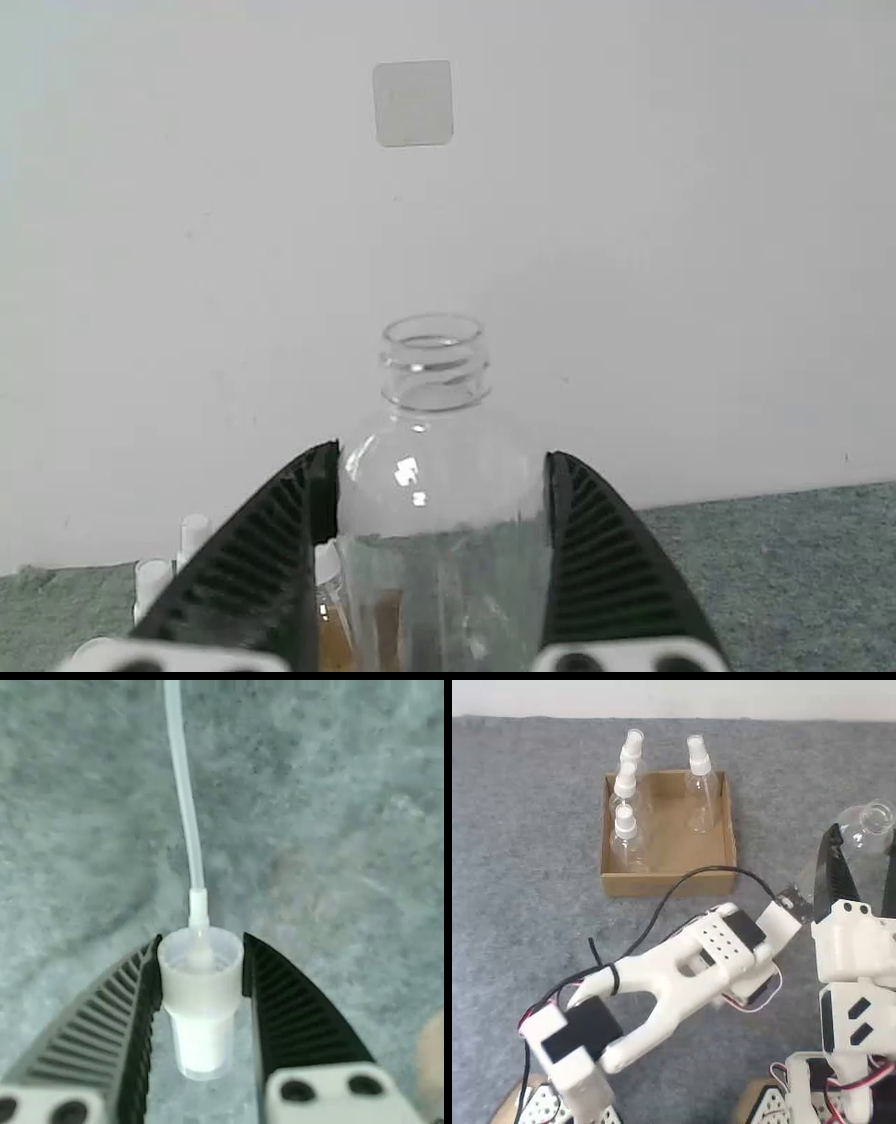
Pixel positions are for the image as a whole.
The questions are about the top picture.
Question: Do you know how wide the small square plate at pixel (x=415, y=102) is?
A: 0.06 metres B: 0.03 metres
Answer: A

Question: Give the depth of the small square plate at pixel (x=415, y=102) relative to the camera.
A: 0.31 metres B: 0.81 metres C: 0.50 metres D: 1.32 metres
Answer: C

